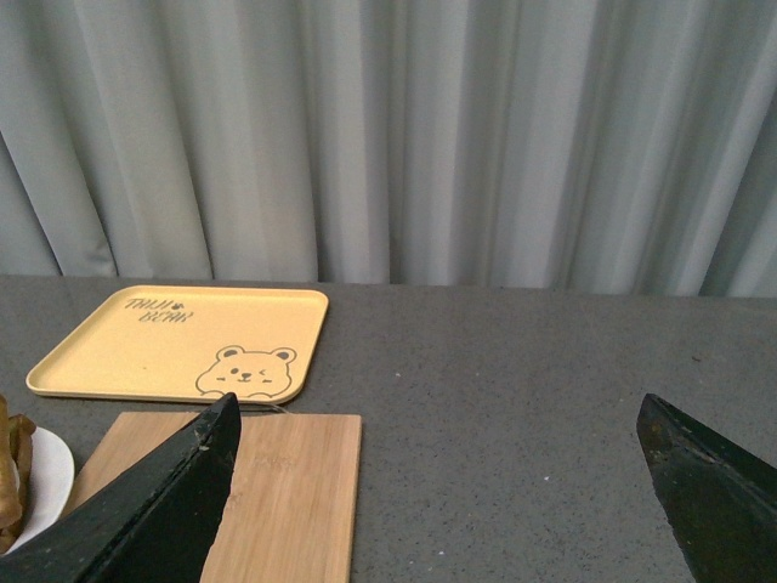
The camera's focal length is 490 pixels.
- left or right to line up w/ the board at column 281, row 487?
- The answer is left.
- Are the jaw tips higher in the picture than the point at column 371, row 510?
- Yes.
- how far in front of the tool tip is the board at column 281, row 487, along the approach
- Roughly 189 mm.
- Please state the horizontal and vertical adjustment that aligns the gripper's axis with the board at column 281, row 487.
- Move 98 mm left and 264 mm down.
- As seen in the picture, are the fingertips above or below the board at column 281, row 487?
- The fingertips appear above the board at column 281, row 487 in the picture.
